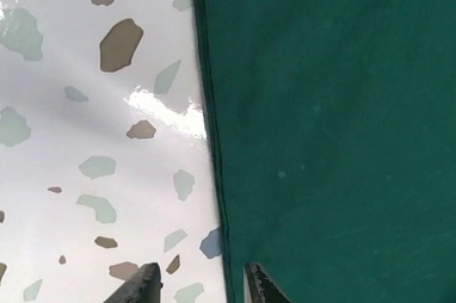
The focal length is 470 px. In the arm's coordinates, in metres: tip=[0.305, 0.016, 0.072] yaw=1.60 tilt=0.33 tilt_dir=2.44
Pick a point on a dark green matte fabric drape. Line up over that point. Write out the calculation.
Dark green matte fabric drape: at (400, 54)
Spot straight below the gripper: (175, 171)
Error right in the picture ≈ 0.095 m
Error up in the picture ≈ 0.045 m
Picture right, in the arm's axes = (cos(yaw), sin(yaw)) = (cos(1.60), sin(1.60)) = (-0.029, 1.000)
Picture up, in the arm's axes = (-sin(yaw), cos(yaw)) = (-1.000, -0.029)
Move = error right × picture right + error up × picture up = 0.095 × (-0.029, 1.000) + 0.045 × (-1.000, -0.029) = (-0.048, 0.094) m
Goal = tip + move = (0.305, 0.016) + (-0.048, 0.094) = (0.257, 0.110) m
Length of the move = √((-0.048)² + 0.094²) = 0.106 m
Lined up before the move (within 0.02 m)? 0.106 ≥ 0.02, so no
